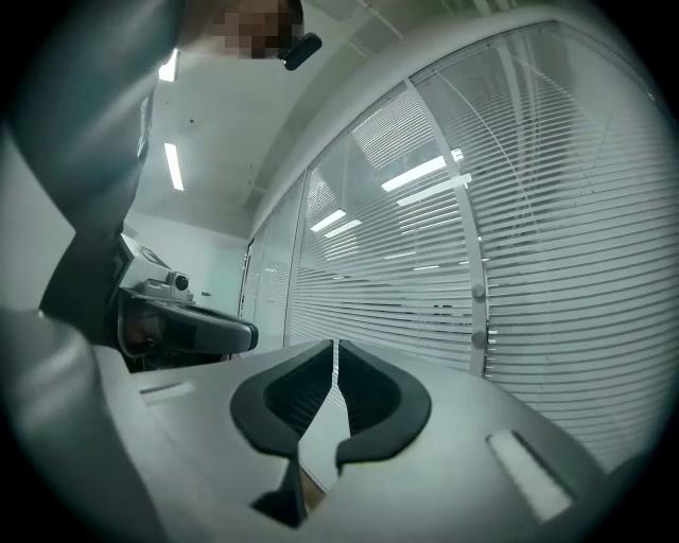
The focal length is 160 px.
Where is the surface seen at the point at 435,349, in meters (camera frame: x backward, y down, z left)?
(-0.356, 0.214, -0.253)

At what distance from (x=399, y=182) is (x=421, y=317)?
0.483 meters

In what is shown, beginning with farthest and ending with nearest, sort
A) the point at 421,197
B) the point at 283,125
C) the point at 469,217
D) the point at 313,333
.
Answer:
the point at 283,125, the point at 313,333, the point at 421,197, the point at 469,217

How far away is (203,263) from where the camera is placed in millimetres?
2996

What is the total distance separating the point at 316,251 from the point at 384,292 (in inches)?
20.11

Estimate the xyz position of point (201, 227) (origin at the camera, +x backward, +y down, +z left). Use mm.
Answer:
(-3061, -969, 3301)

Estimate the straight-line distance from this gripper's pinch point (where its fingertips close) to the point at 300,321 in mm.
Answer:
875

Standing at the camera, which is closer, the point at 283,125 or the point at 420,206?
the point at 420,206

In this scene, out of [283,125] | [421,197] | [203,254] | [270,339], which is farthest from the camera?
[203,254]

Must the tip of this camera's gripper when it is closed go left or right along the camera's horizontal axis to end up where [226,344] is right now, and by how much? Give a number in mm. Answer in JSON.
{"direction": "left", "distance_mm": 95}

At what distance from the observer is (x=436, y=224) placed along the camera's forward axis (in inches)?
16.47

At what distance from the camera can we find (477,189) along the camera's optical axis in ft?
1.072

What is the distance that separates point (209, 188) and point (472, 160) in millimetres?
4531

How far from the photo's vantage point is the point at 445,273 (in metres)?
0.381

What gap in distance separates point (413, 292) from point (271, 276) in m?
1.402

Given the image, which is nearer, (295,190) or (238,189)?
(295,190)

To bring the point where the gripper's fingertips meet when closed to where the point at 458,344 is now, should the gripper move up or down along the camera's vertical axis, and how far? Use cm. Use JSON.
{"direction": "down", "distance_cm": 13.2}

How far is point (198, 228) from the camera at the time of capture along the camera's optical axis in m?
3.032

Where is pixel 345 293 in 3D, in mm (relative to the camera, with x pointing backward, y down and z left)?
(-669, 107, -26)

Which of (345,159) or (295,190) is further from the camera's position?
(295,190)

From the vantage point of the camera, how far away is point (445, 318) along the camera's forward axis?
0.358 meters

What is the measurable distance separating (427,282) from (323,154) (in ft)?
4.216

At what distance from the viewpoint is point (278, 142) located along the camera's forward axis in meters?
2.110

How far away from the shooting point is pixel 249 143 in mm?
2057

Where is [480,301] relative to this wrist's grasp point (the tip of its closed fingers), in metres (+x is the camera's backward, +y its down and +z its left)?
(-0.187, 0.025, -0.331)

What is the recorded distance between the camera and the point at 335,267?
75.5 centimetres

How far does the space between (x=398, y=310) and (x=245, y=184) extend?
3852mm
